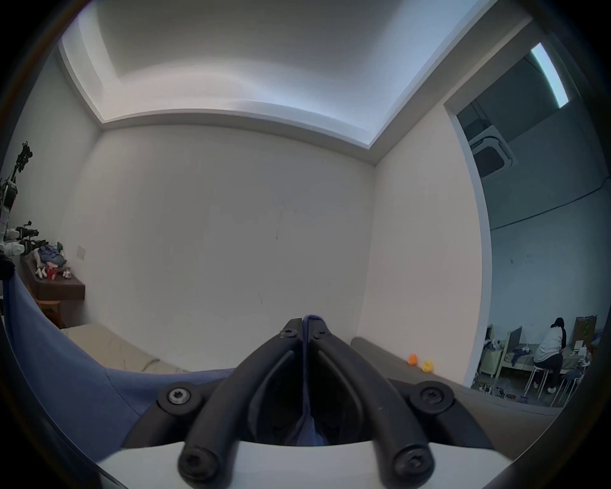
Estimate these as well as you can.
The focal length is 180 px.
depth at the surface at <379, 292> (millimetres): 1018
depth at the surface at <207, 113> (millimetres): 1088
depth at the surface at <410, 290> (millimetres): 760
depth at the surface at <438, 247> (millimetres): 648
depth at the surface at <255, 337> (millimetres): 981
depth at the surface at <230, 145> (millimetres): 1238
camera range to the surface at <155, 212> (millimetres): 997
dist the surface at <410, 290> to the surface at <255, 337> (millimetres): 913
